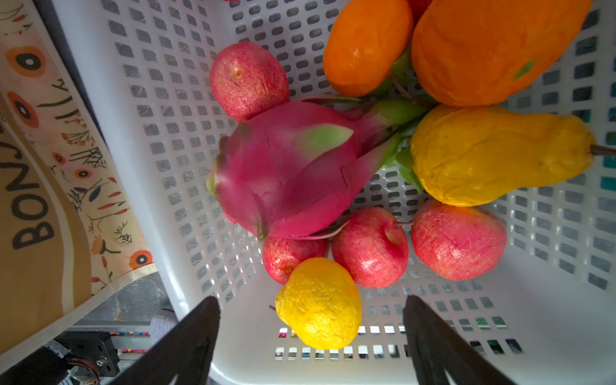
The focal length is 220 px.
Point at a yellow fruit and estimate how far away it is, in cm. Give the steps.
Position in the image: (320, 303)
Opposite edges: (295, 332), (351, 277)
Size in the image = √((351 - 295)² + (332 - 277)²) = 78 px
Physical size ≈ 5.0 cm
Depth = focal length × physical size / size in the image = 220 × 5.0 / 78 = 14.1 cm
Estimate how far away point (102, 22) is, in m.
0.112
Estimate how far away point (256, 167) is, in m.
0.122
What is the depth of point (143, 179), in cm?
12.4
